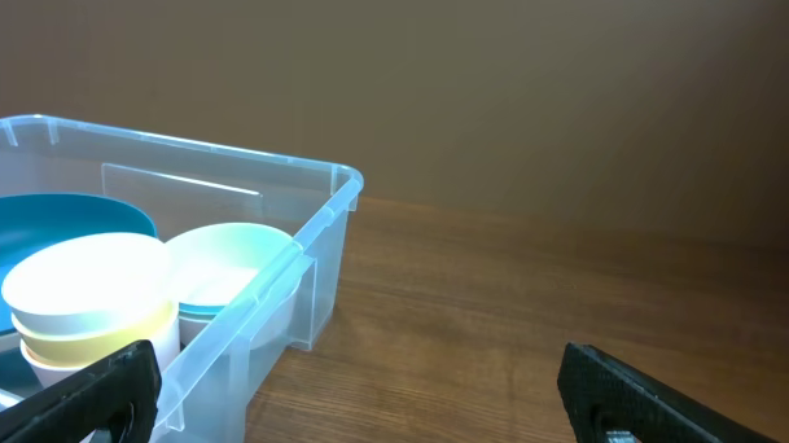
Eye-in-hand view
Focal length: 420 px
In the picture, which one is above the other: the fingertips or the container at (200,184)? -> the container at (200,184)
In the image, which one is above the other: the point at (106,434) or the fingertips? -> the fingertips
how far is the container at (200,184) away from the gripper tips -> 35.8 centimetres
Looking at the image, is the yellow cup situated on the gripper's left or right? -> left
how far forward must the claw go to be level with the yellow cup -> 7.9 centimetres
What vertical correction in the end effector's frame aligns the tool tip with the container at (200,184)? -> 7.7 centimetres down
